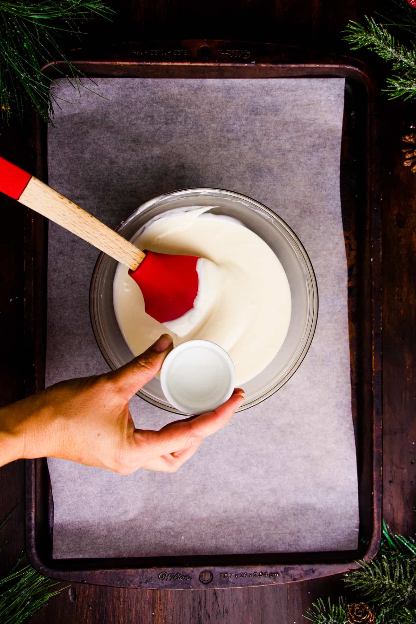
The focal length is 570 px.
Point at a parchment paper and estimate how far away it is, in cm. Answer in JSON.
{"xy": [270, 438], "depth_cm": 48.1}
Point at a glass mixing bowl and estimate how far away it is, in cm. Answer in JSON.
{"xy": [254, 224], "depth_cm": 45.9}
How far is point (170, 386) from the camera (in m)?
0.409
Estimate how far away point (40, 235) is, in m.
0.473
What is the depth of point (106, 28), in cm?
48.0
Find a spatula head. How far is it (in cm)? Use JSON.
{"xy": [167, 284], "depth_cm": 41.8}
